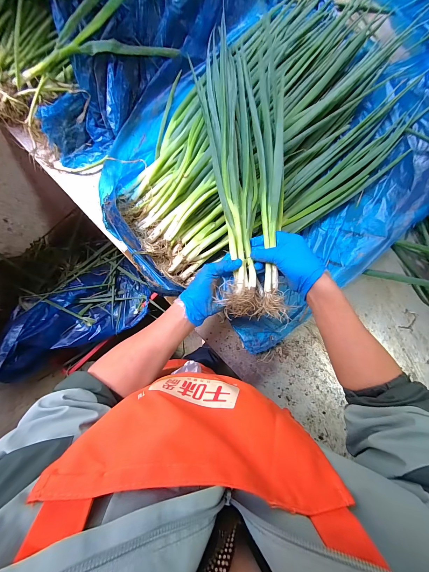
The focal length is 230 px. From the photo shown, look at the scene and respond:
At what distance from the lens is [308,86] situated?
0.514 meters

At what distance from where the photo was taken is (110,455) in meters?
0.180

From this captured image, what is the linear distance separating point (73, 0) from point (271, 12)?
1.444ft

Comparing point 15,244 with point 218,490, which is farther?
point 15,244

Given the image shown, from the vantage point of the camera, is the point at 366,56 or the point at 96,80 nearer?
the point at 96,80

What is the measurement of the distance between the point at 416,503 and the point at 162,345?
301mm

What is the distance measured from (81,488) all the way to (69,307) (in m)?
0.938

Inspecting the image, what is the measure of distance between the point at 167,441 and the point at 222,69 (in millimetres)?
668

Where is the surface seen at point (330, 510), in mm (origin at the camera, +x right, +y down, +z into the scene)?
(86, 166, 173)

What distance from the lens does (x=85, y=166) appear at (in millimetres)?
526

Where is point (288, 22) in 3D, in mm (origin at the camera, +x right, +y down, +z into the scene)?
(174, -622, 554)

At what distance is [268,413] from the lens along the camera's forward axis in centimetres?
26.1

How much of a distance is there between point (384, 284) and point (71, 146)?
0.774m

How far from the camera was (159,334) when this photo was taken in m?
0.356

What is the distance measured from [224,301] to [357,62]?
65.5 centimetres

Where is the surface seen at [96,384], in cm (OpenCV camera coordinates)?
(-14.5, 12.0, 28.8)

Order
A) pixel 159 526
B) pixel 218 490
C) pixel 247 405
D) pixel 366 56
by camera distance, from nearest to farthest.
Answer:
pixel 159 526 < pixel 218 490 < pixel 247 405 < pixel 366 56

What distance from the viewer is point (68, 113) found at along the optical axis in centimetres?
48.6

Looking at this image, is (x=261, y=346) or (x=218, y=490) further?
(x=261, y=346)

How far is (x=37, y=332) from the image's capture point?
84.6 cm

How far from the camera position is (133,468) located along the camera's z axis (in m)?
0.167

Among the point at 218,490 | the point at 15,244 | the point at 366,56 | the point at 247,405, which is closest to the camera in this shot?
the point at 218,490

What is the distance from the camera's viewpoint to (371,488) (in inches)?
7.38
